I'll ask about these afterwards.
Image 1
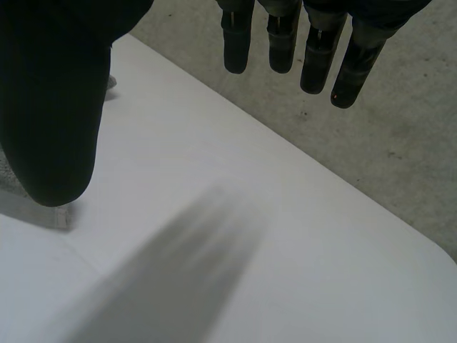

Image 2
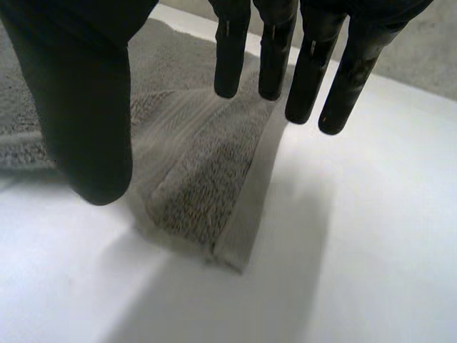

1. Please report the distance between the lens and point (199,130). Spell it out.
twenty-three centimetres
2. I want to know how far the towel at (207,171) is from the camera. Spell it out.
nineteen centimetres
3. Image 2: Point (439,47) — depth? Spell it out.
fifty-three centimetres
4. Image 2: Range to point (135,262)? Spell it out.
thirteen centimetres
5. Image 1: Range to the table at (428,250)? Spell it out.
fifty-seven centimetres
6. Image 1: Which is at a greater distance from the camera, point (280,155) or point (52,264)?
point (280,155)
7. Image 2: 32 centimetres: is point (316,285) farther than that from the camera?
no
